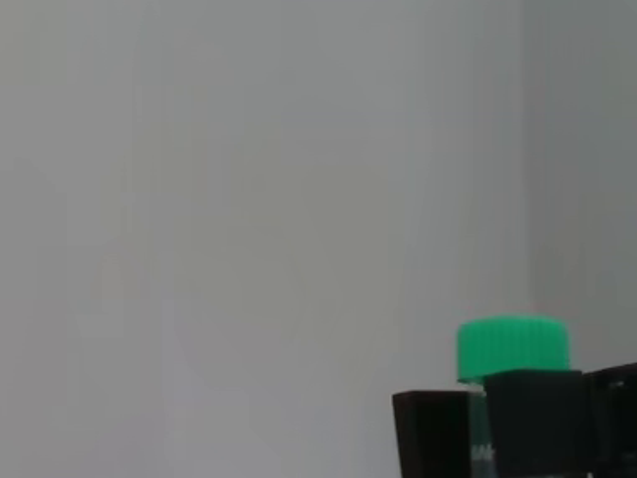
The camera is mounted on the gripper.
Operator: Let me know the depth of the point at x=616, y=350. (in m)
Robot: 1.081 metres
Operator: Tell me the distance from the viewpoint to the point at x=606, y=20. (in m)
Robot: 1.105 metres
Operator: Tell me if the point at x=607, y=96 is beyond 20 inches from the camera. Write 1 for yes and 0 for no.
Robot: 1
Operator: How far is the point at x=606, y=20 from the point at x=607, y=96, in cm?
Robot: 8.0 centimetres
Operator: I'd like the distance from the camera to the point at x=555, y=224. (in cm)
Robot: 111.6 centimetres
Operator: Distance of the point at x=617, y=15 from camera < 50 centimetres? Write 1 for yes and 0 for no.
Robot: 0
